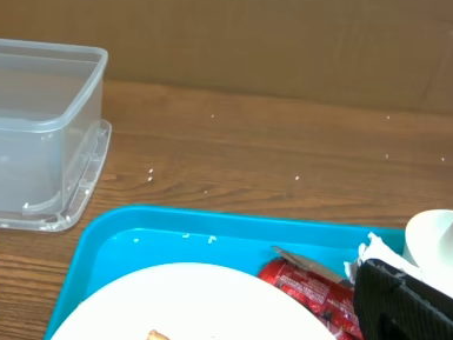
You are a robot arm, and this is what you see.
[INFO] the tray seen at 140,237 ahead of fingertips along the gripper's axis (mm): 187
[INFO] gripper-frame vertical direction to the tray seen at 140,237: down
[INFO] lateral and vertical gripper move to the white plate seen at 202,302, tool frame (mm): right by 20 and down by 144
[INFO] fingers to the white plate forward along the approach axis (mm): 114
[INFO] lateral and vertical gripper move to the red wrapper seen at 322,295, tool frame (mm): right by 107 and down by 149
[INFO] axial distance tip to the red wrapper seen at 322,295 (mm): 125
